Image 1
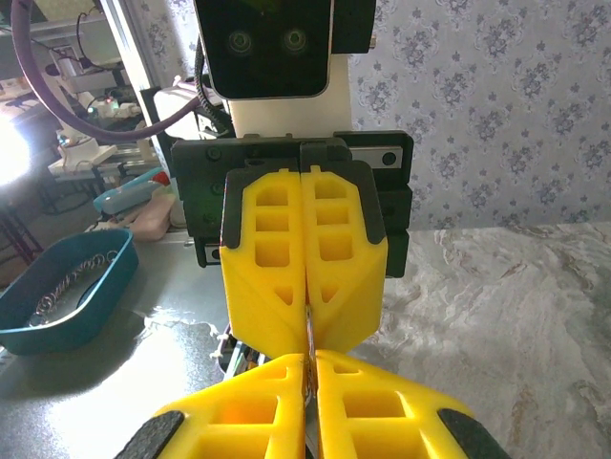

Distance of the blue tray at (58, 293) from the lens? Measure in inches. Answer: 25.6 in
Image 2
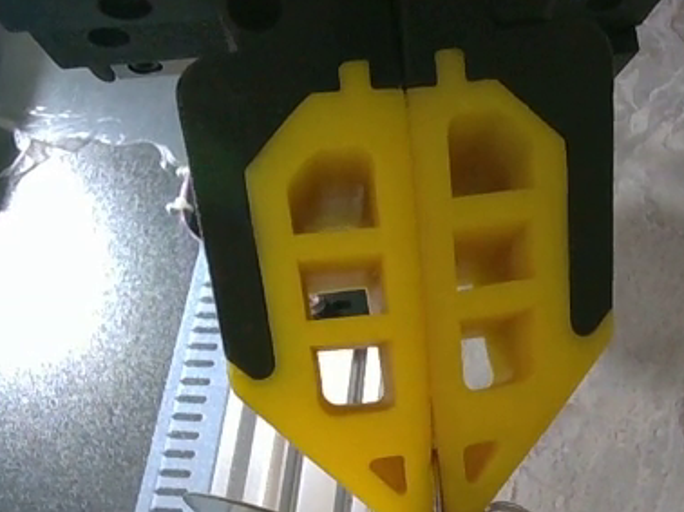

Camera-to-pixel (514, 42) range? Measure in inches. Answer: 3.3 in
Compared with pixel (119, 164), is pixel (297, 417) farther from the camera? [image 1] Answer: no
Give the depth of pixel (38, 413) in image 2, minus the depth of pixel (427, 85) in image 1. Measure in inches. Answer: -5.8 in
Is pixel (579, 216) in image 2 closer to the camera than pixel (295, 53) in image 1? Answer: yes
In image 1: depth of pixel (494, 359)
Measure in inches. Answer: 16.9 in
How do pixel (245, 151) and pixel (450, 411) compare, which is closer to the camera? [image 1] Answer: pixel (450, 411)
